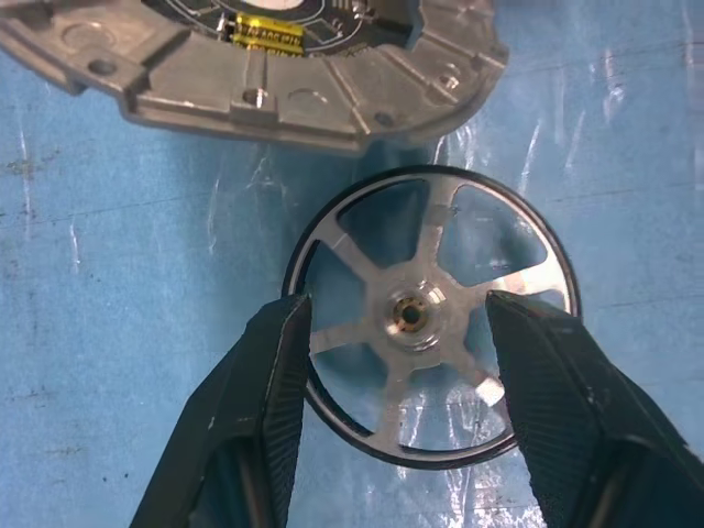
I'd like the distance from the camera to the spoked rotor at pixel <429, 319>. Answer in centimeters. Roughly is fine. 13
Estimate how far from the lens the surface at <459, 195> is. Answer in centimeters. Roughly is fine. 14
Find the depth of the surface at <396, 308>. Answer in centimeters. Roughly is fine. 13
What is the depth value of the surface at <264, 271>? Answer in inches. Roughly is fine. 6
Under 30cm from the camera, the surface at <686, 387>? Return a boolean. true
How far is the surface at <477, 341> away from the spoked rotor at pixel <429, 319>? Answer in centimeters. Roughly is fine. 2
